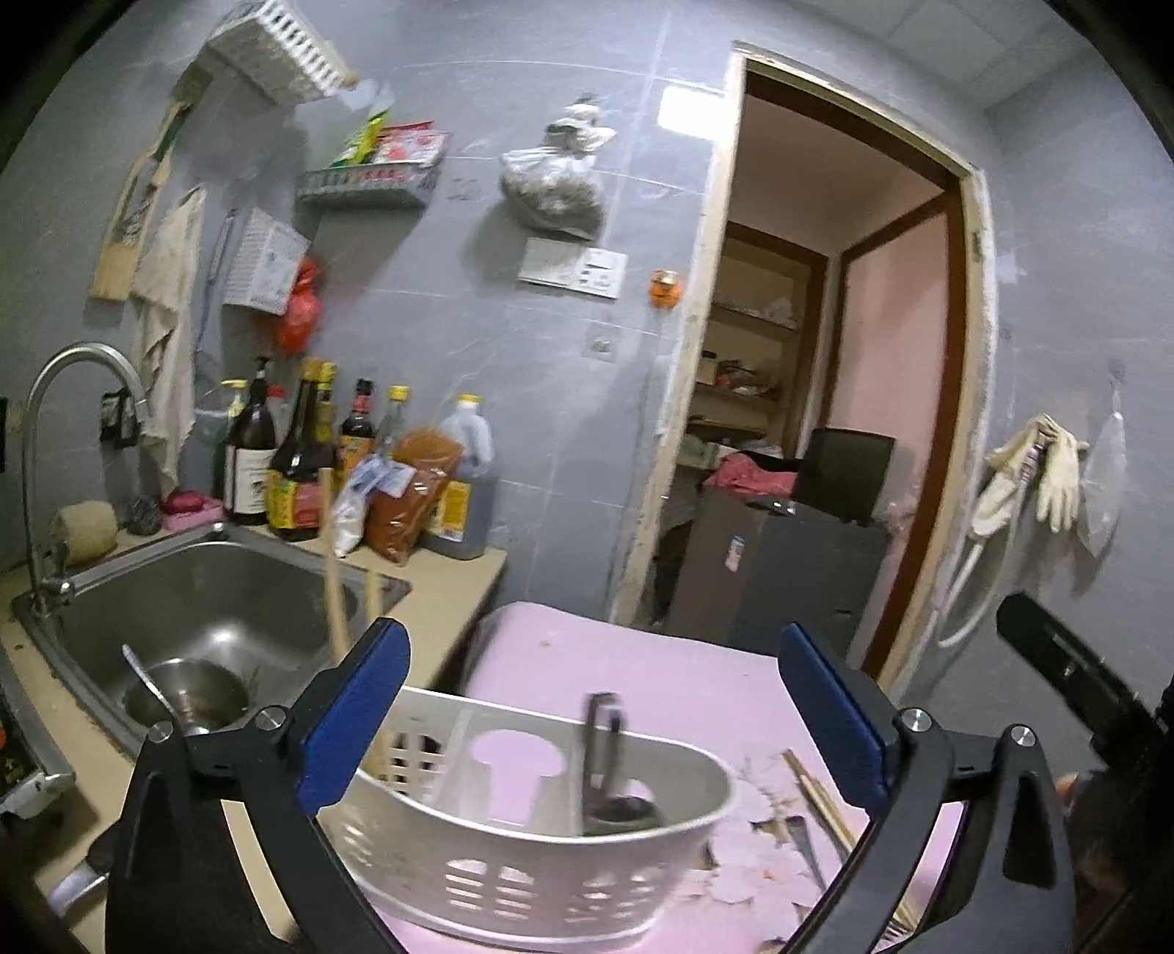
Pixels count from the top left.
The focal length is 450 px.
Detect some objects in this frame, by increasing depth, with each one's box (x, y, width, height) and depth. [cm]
wooden chopstick: [782, 749, 137, 183]; 28.2 cm
dark glass bottle: [224, 356, 53, 168]; 54.3 cm
dark glass bottle: [267, 358, 56, 183]; 54.7 cm
brown plastic bag: [364, 429, 98, 136]; 61.5 cm
white plastic jug: [421, 394, 77, 165]; 67.0 cm
dark glass bottle: [338, 378, 38, 103]; 69.0 cm
gray refrigerator: [663, 488, 226, 168]; 116.4 cm

